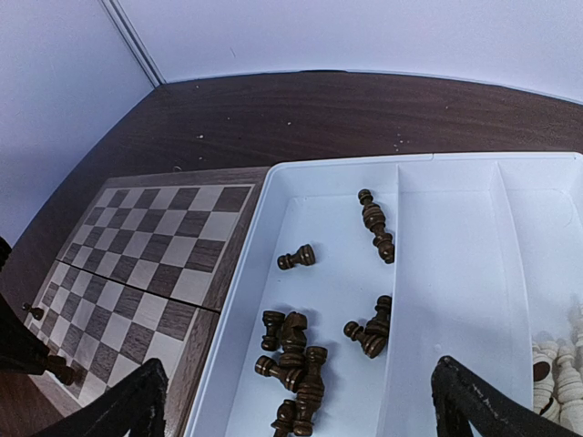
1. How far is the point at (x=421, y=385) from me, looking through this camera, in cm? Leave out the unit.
16
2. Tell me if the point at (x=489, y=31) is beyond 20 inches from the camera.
No
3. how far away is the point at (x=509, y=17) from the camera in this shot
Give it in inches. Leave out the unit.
10
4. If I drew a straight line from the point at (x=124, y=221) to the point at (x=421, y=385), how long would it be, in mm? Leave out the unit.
327
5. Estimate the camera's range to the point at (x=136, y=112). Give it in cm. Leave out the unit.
62
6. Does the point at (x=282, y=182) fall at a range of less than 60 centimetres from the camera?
Yes
